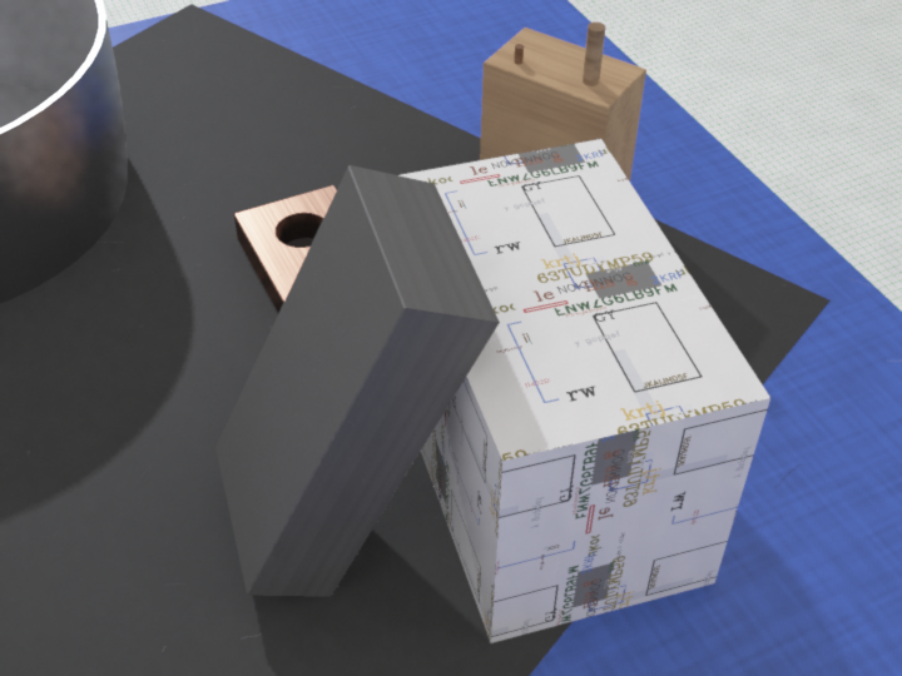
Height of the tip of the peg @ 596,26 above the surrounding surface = 27 millimeters
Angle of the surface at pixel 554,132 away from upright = 0 deg
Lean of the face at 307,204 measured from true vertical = 90 deg
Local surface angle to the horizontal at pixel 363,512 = 90 deg
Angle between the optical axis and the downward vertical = 44 deg
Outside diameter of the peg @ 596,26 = 8 millimeters
